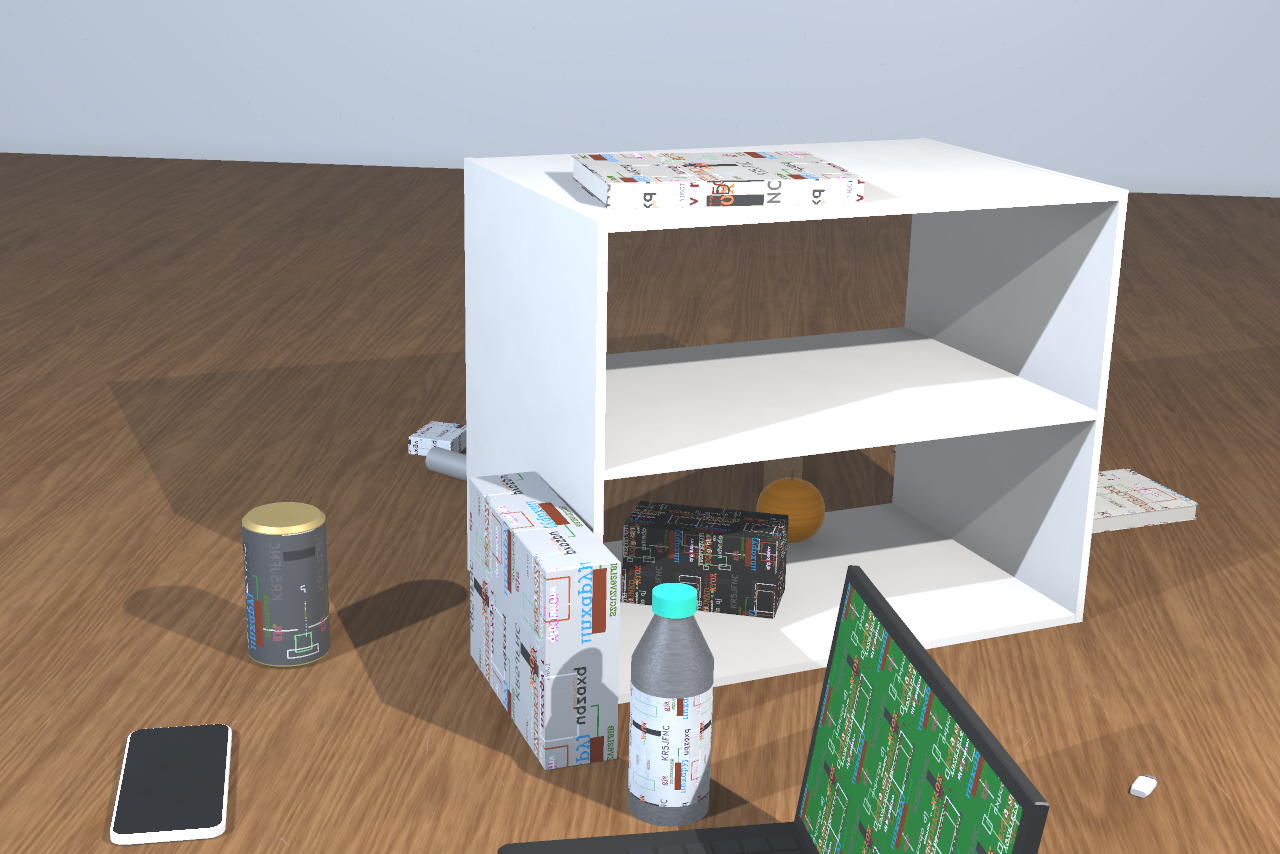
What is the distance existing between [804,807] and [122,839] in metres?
0.448

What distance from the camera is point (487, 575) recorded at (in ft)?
4.435

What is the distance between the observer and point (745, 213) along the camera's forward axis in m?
1.271

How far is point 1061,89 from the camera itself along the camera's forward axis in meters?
3.645

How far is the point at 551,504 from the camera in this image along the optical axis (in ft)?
4.345

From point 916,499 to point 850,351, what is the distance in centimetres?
19.7

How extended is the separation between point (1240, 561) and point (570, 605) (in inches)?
30.42

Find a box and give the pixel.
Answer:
(545, 618)

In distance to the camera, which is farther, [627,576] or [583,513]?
[627,576]

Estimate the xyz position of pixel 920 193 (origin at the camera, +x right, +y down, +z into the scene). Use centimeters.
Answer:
(22.2, -18.5, 137.0)

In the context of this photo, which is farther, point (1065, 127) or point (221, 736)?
point (1065, 127)

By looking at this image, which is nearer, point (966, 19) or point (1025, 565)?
point (1025, 565)

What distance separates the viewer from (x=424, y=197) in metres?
3.453

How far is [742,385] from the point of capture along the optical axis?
4.951 ft

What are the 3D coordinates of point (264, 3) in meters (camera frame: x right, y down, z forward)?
(-0.809, -0.913, 3.731)

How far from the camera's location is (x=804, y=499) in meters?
1.635

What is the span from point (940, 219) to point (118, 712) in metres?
0.863

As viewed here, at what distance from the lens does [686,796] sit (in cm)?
117.1
